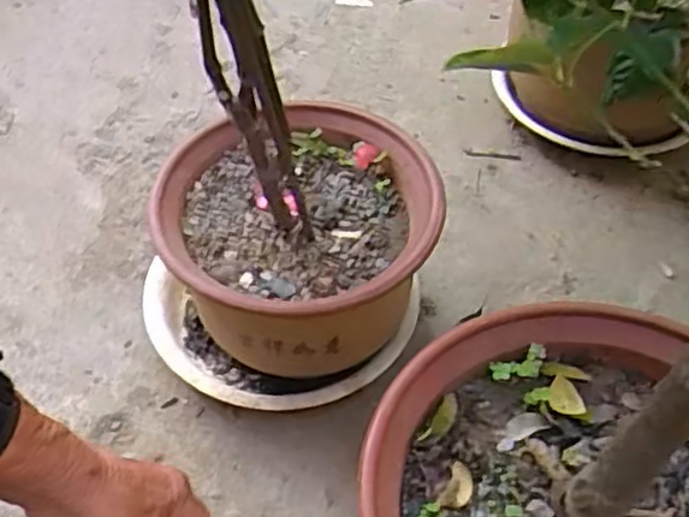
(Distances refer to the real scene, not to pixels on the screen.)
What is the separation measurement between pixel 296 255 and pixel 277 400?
135mm

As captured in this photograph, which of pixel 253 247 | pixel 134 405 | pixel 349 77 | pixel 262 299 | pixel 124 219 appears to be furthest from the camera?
pixel 349 77

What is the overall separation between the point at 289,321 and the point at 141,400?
0.22 metres

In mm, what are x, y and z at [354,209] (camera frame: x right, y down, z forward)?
(8, -43, 670)

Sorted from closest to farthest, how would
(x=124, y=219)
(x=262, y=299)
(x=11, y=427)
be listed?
(x=11, y=427) < (x=262, y=299) < (x=124, y=219)

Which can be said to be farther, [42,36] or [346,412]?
[42,36]

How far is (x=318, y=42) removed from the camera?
1118 millimetres

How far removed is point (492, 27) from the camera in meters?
1.08

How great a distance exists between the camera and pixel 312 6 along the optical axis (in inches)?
45.67

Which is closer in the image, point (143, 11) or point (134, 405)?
point (134, 405)

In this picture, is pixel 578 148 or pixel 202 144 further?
pixel 578 148

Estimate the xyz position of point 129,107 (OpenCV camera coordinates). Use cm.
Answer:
(-28.9, -20.3, 100.0)

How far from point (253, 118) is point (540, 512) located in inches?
13.08

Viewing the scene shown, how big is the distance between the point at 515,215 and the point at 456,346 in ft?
1.33

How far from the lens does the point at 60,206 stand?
0.87m

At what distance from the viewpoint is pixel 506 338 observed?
519 millimetres

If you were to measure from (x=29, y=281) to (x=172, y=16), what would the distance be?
512 millimetres

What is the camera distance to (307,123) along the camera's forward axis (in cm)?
71.2

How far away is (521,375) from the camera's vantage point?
1.687 feet

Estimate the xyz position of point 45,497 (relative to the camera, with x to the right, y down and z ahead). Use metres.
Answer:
(-0.148, 0.118, 0.367)

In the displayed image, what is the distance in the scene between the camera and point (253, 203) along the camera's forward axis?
67.1 cm

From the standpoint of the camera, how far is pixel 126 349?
753 millimetres

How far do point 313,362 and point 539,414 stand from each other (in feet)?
0.70
